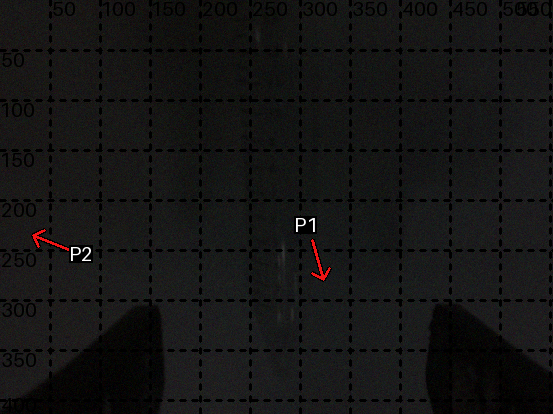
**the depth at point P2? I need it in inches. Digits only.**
6.2

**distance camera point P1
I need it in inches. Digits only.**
6.2

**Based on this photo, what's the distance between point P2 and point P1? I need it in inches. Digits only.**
3.5

